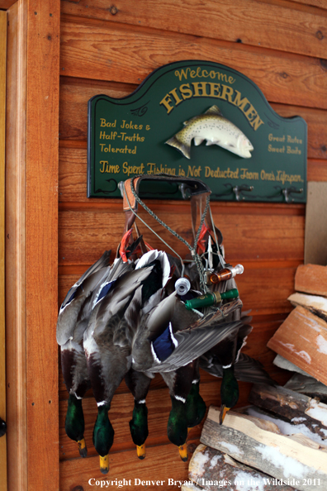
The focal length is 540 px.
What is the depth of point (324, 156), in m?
1.634
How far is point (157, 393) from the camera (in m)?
1.425
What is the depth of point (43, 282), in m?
1.316
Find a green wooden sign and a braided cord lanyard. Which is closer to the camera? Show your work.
Green wooden sign: at (196, 136), depth ~ 142.8 cm
Braided cord lanyard: at (180, 237), depth ~ 121.2 cm
Comparison: 121.2 < 142.8
Closer to the camera: braided cord lanyard
